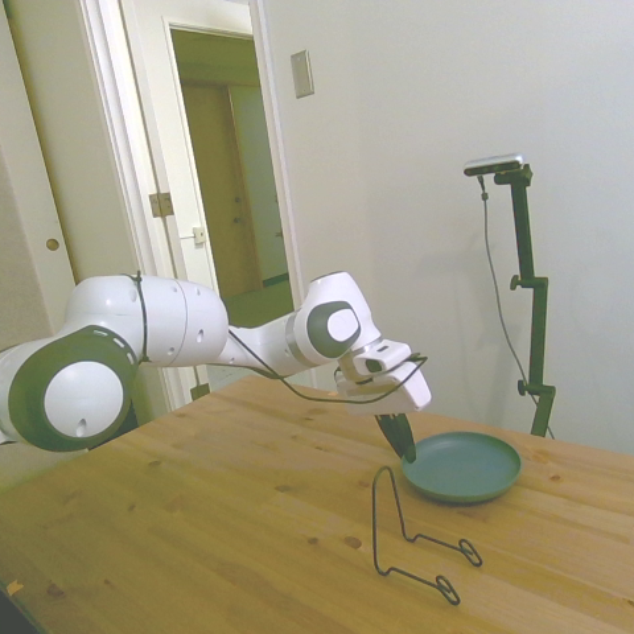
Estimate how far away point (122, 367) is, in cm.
49.5
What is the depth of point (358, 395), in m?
0.914
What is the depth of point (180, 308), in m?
0.587
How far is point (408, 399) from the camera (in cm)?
81.3
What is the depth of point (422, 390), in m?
0.811
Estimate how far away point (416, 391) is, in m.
0.806
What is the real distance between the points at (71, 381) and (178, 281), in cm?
19.8
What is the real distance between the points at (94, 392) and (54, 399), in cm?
3.1
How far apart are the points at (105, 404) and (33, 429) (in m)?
0.058
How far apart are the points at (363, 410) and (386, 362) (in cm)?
15.0
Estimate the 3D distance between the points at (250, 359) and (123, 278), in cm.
28.3
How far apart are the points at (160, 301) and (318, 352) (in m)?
0.268
